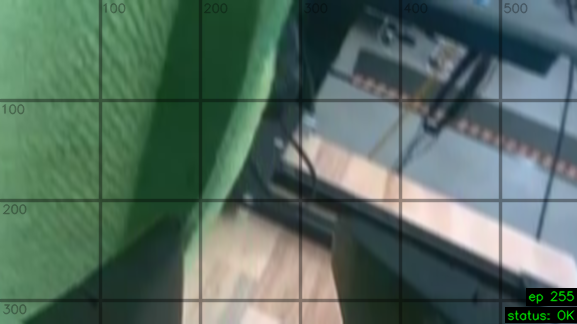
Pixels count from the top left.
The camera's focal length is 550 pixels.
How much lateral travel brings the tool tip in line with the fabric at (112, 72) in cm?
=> left by 2.9
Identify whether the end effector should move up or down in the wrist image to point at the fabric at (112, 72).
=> up
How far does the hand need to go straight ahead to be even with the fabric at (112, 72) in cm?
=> 1.1
